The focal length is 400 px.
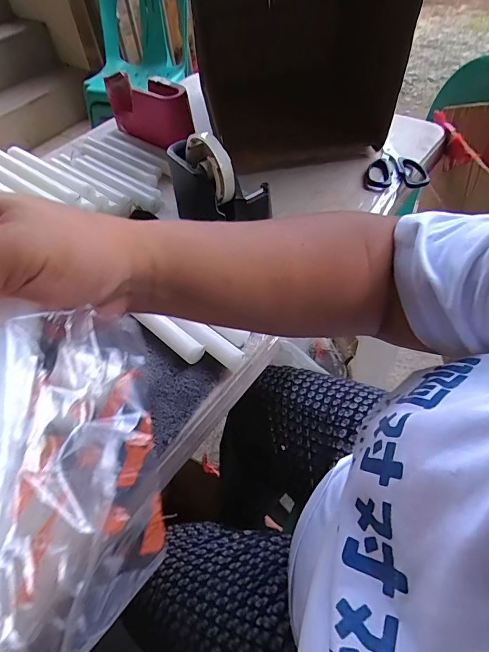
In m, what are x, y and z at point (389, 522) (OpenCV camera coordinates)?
(0.075, 0.101, 0.206)

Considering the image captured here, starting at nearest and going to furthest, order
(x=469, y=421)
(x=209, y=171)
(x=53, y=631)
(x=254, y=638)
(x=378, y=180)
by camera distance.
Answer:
(x=53, y=631) → (x=469, y=421) → (x=254, y=638) → (x=209, y=171) → (x=378, y=180)

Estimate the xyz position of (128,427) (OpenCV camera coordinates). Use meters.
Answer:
(-0.047, 0.041, 0.159)

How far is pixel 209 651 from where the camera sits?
1.284ft

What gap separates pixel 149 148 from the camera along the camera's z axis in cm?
68.9

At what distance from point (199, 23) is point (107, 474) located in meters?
0.779

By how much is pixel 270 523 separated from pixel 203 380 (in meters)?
0.540

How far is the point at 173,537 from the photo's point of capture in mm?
529

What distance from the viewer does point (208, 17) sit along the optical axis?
0.638m

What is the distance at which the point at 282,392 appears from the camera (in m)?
0.580

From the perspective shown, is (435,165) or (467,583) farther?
(435,165)

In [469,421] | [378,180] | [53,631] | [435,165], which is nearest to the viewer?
[53,631]

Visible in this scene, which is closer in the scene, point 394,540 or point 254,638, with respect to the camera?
point 394,540

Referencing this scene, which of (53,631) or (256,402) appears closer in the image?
(53,631)

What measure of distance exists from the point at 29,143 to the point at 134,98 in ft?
6.601

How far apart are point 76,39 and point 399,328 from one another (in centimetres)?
273.2

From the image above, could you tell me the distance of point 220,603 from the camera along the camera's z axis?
420mm

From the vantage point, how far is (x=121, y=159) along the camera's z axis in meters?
0.672

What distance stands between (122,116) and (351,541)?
0.755 m

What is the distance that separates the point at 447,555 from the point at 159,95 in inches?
27.35

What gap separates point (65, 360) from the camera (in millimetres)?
169

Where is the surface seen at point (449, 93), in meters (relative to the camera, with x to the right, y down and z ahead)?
(0.415, -0.472, 0.798)

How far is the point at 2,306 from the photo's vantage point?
153 millimetres
